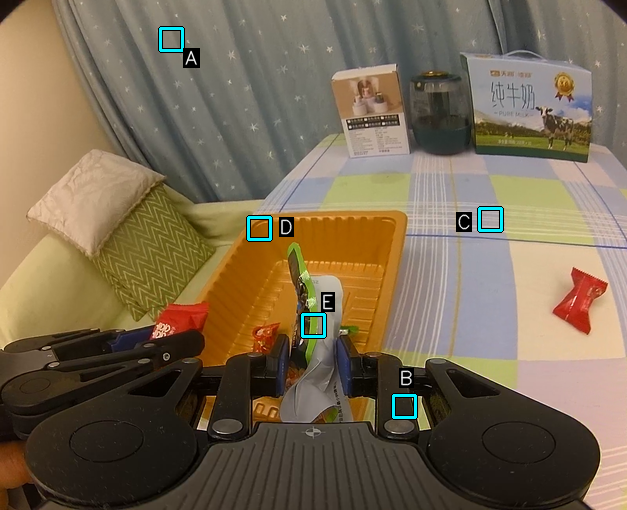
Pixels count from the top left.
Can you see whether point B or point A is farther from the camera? Point A is the more distant one.
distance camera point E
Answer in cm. I'd say 13.6 centimetres.
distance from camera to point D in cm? 39.9 centimetres from the camera.
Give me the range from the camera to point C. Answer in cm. Around 35.8 centimetres.
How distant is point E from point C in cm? Close to 34.9 centimetres.
